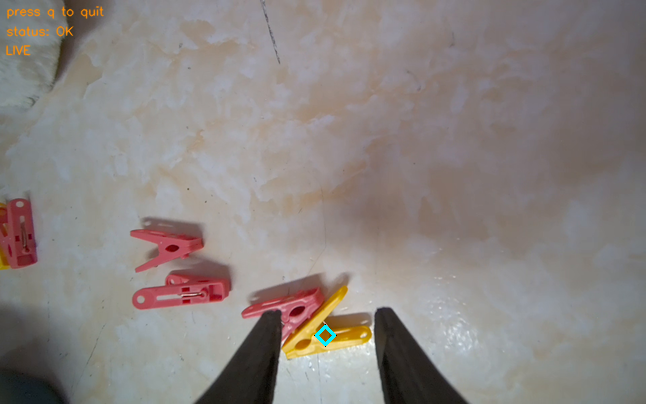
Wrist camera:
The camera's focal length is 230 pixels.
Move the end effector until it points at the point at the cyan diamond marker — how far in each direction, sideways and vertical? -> 0.4 centimetres to the left, 4.8 centimetres down
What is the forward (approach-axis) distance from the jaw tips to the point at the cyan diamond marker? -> 3.0 centimetres
